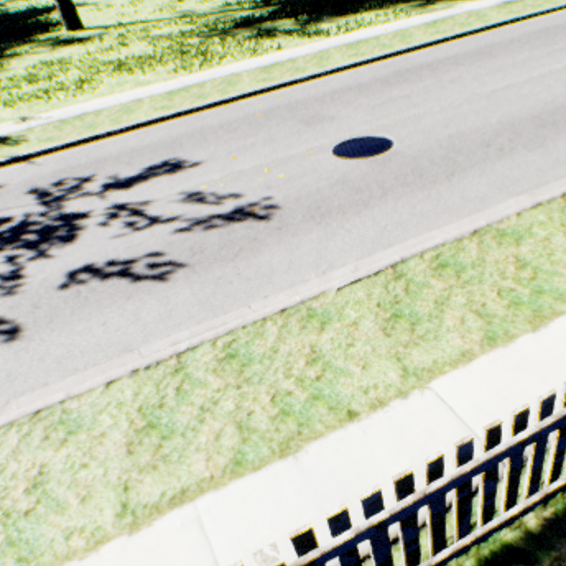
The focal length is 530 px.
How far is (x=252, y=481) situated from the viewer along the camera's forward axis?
13.7 ft

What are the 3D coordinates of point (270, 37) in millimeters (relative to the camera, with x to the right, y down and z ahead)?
(-211, -8130, 19708)

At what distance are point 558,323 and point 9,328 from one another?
6.52 meters

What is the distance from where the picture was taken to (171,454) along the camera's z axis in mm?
4604

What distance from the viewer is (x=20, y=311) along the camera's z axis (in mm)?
7472

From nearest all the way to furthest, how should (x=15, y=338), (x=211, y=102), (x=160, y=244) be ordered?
(x=15, y=338) < (x=160, y=244) < (x=211, y=102)

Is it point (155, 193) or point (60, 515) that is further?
point (155, 193)

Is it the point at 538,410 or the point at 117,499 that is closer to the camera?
the point at 538,410

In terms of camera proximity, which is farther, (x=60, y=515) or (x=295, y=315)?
(x=295, y=315)

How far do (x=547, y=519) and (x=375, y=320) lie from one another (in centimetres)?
270

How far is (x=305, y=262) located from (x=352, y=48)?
36.4 ft

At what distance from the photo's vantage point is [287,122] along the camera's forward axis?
1196cm

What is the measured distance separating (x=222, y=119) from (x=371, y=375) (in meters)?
9.50

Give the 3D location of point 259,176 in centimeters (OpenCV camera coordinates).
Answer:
(-34, -177, 975)

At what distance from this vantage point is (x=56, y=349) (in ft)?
21.6

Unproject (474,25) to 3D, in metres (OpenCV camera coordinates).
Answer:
(5.64, -7.31, 15.91)

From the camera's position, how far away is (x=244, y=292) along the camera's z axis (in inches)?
267

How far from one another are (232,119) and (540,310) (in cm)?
938

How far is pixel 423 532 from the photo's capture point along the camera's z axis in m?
3.41

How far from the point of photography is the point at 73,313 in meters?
7.17

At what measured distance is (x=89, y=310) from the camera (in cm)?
716

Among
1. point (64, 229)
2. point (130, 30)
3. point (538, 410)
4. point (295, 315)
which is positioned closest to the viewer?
point (538, 410)

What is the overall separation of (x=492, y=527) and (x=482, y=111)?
9.13 m
